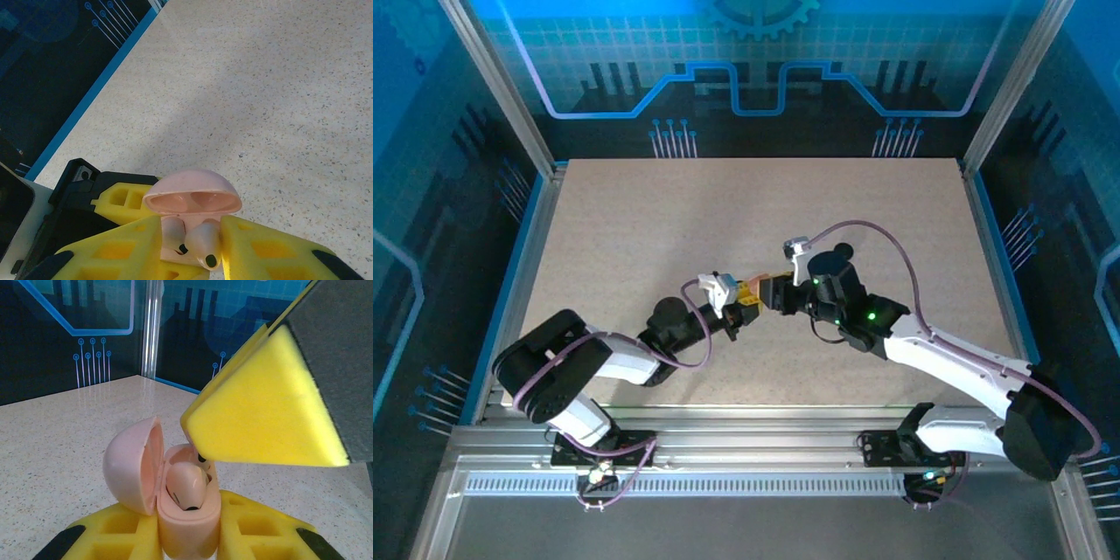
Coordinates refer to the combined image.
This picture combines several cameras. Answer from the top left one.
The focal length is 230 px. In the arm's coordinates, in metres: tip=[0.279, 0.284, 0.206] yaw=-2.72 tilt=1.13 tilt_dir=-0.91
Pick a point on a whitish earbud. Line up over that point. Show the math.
Whitish earbud: at (201, 241)
Where the gripper would land: (193, 228)
Gap right in the image ~ 0.003 m
Gap up in the image ~ -0.005 m
Image right, in the arm's axes = (cos(yaw), sin(yaw)) = (cos(-2.72), sin(-2.72)) = (-0.912, -0.409)
Image up, in the arm's axes = (-sin(yaw), cos(yaw)) = (0.409, -0.912)
Move = gap right * image right + gap up * image up = 0.003 * (-0.912, -0.409) + (-0.005) * (0.409, -0.912) = (-0.005, 0.003) m
New position = tip + move = (0.279, 0.284) + (-0.005, 0.003) = (0.274, 0.287) m
Distance to move = sqrt((-0.005)**2 + 0.003**2) = 0.006 m
Already lined up (within 0.02 m)? 0.006 < 0.02, so yes
